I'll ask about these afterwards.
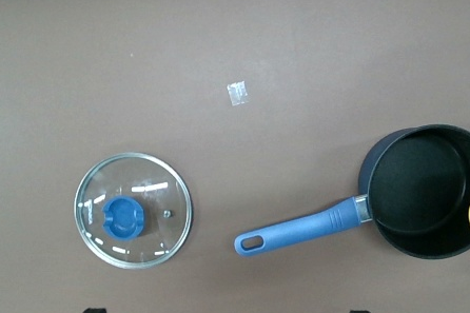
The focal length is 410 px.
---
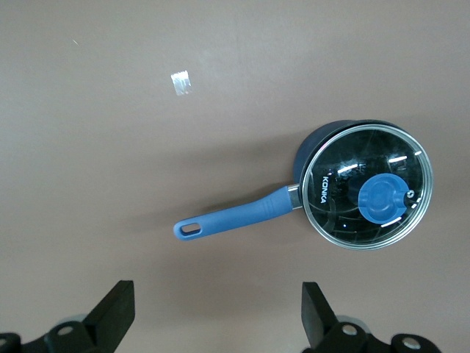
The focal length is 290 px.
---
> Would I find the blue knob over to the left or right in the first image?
Left
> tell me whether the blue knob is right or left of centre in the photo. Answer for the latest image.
Right
